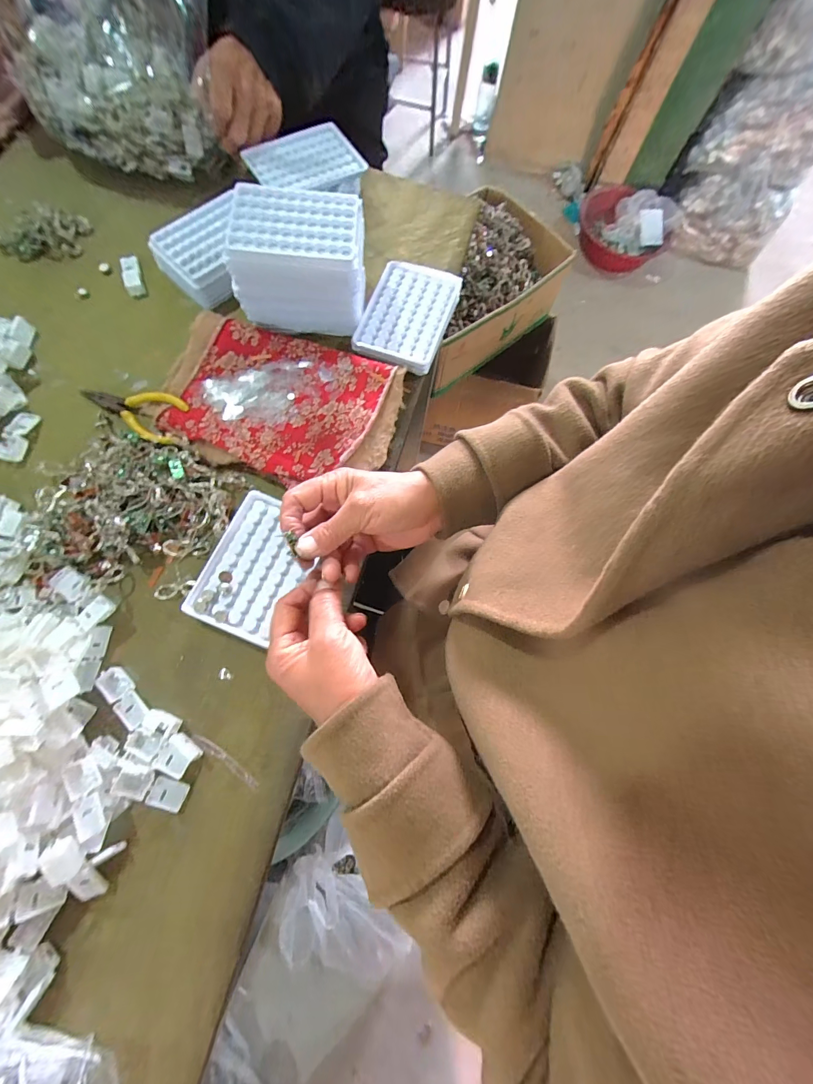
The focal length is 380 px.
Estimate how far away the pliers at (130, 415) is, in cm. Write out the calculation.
Edge pixels: (81, 391), (178, 443)
True span across the line of sight ~ 11.7 cm
Apparent span = sqrt((178 - 81)**2 + (443 - 391)**2) = 110 px
Depth = focal length * true span / apparent span = 380 * 11.7 / 110 = 40.4 cm
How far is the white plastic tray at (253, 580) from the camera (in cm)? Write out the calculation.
Edge pixels: (279, 500), (208, 626)
True span across the line of sight ~ 13.7 cm
Apparent span = sqrt((279 - 208)**2 + (626 - 500)**2) = 145 px
Depth = focal length * true span / apparent span = 380 * 13.7 / 145 = 35.9 cm
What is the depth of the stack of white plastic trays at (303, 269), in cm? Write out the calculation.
Edge pixels: (294, 190), (294, 334)
True span across the line of sight ~ 15.2 cm
Apparent span = 334 - 190 = 144 px
Depth = focal length * true span / apparent span = 380 * 15.2 / 144 = 40.1 cm
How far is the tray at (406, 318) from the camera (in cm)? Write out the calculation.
Edge pixels: (426, 267), (387, 362)
True span across the line of sight ~ 12.1 cm
Apparent span = sqrt((426 - 387)**2 + (362 - 267)**2) = 103 px
Depth = focal length * true span / apparent span = 380 * 12.1 / 103 = 44.6 cm
